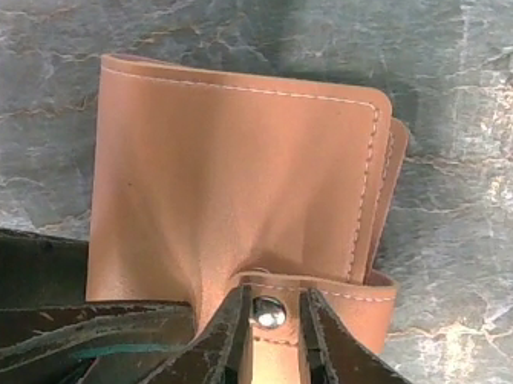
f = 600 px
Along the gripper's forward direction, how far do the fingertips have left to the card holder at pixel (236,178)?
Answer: around 19 millimeters
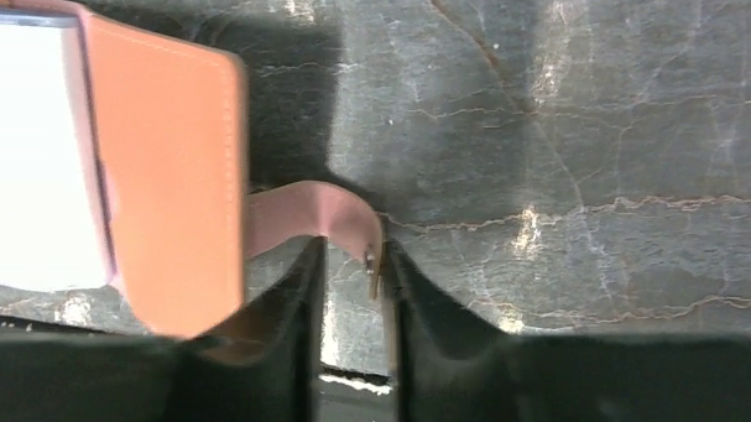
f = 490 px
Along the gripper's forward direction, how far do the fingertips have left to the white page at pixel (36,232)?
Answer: around 12 millimeters
